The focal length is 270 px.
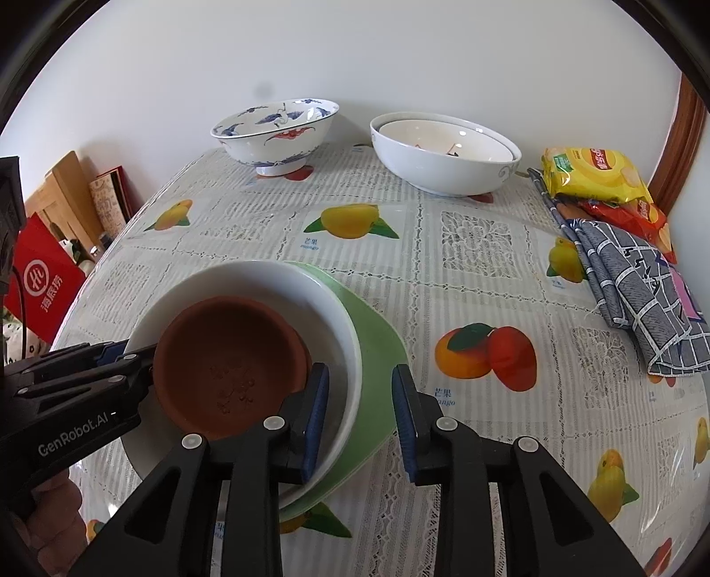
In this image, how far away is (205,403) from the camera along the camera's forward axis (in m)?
0.102

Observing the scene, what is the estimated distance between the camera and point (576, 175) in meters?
0.262

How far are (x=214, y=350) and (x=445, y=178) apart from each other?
0.261 m

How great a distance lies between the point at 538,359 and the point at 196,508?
0.729 feet

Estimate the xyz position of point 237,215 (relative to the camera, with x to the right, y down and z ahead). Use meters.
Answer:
(-0.140, -0.099, 0.279)

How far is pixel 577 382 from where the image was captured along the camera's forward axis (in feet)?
0.529

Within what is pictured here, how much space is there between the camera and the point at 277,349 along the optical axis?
4.66 inches

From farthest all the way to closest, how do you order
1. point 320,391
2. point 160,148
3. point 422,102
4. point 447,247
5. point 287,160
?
point 160,148 → point 422,102 → point 287,160 → point 447,247 → point 320,391

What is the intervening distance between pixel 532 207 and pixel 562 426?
0.285m

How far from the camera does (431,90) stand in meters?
0.323

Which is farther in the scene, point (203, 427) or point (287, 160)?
point (287, 160)

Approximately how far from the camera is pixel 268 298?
5.37 inches

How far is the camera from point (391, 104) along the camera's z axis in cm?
35.3

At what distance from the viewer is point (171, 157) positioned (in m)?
0.437

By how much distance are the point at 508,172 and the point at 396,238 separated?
0.156 m

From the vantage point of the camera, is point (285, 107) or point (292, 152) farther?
point (285, 107)

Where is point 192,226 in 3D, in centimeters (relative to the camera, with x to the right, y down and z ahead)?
(-20.0, -9.1, 27.2)

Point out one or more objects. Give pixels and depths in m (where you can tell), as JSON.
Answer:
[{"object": "round white bowl", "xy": [249, 284], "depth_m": 0.134}, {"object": "green plate", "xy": [377, 337]}]
